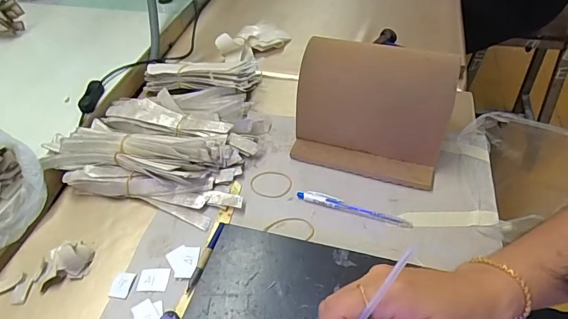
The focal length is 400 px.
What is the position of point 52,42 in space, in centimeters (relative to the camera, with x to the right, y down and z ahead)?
(-43.8, -22.1, 76.0)

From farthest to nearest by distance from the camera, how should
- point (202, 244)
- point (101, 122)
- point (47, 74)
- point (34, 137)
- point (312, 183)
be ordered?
point (47, 74) > point (34, 137) > point (101, 122) > point (312, 183) > point (202, 244)

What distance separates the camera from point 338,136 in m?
0.537

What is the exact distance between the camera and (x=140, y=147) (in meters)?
0.520

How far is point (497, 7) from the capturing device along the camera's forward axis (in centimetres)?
102.3

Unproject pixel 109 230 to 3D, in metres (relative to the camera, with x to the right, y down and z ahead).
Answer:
(-0.211, 0.086, 0.488)

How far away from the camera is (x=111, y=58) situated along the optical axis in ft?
2.324

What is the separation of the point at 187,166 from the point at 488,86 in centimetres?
150.2

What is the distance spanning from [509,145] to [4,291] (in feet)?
2.233

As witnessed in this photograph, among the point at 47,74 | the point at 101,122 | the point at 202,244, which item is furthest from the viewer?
the point at 47,74

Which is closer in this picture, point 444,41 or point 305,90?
point 305,90

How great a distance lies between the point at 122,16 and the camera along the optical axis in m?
0.768

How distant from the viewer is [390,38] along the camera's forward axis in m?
0.716

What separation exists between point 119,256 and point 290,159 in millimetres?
242

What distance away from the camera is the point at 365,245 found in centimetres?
45.5

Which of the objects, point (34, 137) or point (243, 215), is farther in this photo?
point (34, 137)

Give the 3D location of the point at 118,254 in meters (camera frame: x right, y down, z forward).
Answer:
(-0.191, 0.110, 0.465)

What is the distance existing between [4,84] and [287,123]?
50.7cm

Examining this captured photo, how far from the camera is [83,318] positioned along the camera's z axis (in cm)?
41.4

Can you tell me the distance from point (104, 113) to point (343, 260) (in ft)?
1.352

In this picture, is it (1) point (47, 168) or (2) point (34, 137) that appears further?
(2) point (34, 137)

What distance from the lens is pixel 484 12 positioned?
1.025 meters

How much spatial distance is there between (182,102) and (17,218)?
0.265m
